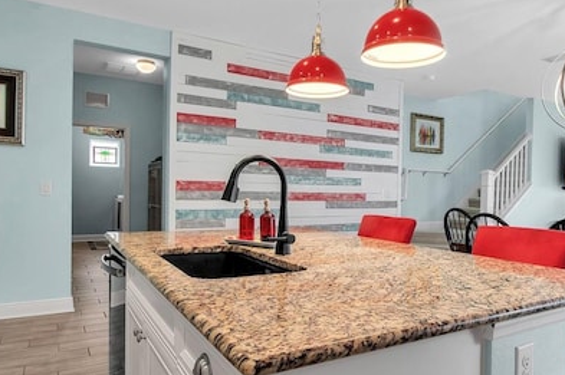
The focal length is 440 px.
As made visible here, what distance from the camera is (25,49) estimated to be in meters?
3.76

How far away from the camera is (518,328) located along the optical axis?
996mm

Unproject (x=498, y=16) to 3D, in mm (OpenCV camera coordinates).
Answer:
(1761, -1390, 3485)

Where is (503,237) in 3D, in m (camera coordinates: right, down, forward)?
(0.89, 0.20, 1.68)

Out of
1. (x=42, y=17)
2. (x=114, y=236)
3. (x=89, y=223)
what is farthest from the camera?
(x=89, y=223)

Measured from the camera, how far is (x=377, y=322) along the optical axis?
0.80 meters

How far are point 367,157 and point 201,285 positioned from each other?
14.6ft

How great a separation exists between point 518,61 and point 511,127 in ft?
10.8

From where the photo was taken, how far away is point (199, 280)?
3.77 feet

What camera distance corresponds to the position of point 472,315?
839 mm

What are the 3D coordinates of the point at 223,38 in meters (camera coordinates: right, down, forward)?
(-0.54, -1.41, 4.31)

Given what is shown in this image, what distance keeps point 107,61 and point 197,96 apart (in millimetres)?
2117

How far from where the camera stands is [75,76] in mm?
6367

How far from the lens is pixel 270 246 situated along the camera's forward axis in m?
1.86

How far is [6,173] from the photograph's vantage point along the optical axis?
371 centimetres

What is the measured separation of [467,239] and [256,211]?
7.09 ft

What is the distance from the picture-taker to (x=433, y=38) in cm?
158

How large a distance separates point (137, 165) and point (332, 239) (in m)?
5.26

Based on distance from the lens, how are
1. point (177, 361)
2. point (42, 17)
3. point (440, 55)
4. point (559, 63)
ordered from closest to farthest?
point (177, 361) → point (440, 55) → point (42, 17) → point (559, 63)

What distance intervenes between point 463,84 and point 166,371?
5493 millimetres

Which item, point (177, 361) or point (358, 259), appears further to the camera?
point (358, 259)
